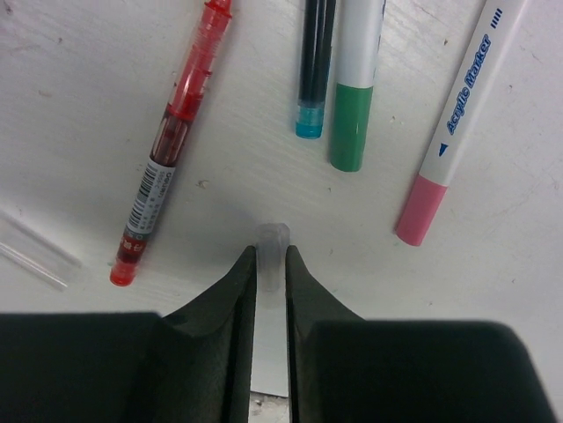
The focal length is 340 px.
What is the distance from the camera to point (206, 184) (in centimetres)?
13.3

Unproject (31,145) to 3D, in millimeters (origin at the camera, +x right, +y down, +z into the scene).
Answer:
(-88, -23, 116)

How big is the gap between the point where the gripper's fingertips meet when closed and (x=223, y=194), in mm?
38

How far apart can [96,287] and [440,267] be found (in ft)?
0.534

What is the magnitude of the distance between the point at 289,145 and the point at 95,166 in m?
0.071

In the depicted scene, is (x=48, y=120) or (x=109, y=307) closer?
(x=48, y=120)

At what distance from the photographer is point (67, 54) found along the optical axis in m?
0.105

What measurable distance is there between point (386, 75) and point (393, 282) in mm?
100

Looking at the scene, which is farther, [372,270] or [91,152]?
[372,270]

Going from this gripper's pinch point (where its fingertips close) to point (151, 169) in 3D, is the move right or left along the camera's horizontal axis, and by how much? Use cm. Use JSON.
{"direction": "left", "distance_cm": 3.9}

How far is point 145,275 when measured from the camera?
0.149 metres

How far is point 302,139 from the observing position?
129 mm

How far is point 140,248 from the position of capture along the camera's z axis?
133 millimetres

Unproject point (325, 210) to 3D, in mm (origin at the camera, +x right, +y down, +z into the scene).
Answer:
(16, -2, 146)

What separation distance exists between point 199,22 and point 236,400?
4.25 inches

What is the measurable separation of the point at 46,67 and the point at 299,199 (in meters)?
0.096

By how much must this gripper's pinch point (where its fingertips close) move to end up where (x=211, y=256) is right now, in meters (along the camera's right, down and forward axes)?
(-0.025, -0.006, 0.001)

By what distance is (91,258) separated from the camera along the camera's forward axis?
141 millimetres

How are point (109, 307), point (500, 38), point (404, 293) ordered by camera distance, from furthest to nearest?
point (404, 293) → point (109, 307) → point (500, 38)

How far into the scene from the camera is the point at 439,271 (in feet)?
0.571

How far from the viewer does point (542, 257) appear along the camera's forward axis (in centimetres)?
18.0

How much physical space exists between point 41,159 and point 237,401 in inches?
4.11

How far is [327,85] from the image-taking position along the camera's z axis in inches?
4.74

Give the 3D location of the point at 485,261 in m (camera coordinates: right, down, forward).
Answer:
(0.102, 0.024, 0.175)

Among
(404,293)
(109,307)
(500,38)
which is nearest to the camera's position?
(500,38)

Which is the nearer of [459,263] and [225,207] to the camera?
[225,207]

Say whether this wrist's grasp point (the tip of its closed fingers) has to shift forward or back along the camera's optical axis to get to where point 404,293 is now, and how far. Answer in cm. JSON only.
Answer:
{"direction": "forward", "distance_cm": 3.0}
